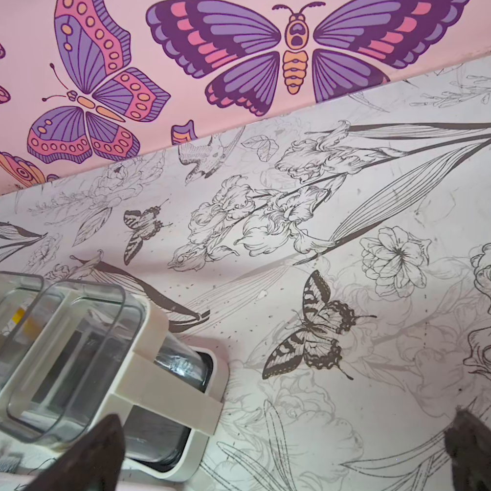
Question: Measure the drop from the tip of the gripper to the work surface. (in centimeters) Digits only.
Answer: 13.0

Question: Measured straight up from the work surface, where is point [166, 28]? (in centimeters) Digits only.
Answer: 12.5

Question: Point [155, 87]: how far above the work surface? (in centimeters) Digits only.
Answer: 6.8

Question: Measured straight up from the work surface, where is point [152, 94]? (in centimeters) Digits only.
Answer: 6.1

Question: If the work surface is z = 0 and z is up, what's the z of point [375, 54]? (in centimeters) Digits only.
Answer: 1.9

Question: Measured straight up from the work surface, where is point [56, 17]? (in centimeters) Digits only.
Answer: 17.9

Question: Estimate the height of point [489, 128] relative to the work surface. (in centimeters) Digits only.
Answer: 0.0

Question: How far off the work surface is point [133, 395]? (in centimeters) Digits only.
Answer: 8.6

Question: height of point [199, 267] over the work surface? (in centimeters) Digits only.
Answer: 0.0

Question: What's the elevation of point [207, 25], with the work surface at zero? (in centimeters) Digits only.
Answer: 11.3

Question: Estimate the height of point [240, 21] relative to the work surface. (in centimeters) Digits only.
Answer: 10.4

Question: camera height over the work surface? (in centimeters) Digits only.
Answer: 23.0

